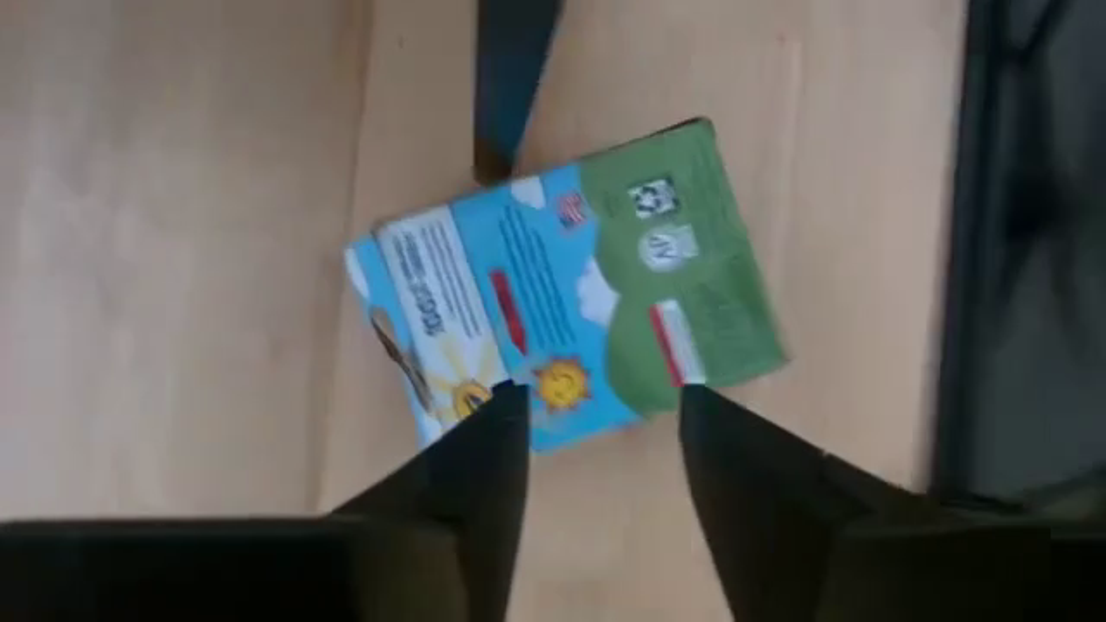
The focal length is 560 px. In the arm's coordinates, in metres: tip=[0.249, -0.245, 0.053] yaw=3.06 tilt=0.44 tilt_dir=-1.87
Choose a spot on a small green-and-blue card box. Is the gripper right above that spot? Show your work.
Small green-and-blue card box: pixel (571, 311)
Where the gripper would land: (580, 398)
Gap right in the picture ≈ -0.002 m
Gap up in the picture ≈ 0.024 m
Picture right, in the arm's axes = (cos(yaw), sin(yaw)) = (cos(3.06), sin(3.06)) = (-0.997, 0.082)
Picture up, in the arm's axes = (-sin(yaw), cos(yaw)) = (-0.082, -0.997)
Move = gap right * picture right + gap up * picture up = -0.002 * (-0.997, 0.082) + 0.024 * (-0.082, -0.997) = (0.000, -0.024) m
Goal = tip + move = (0.249, -0.245) + (0.000, -0.024) = (0.249, -0.269) m
Length of the move = sqrt(0.000^2 + (-0.024)^2) = 0.024 m
Lined up (within 0.02 m)? 0.024 >= 0.02, so no
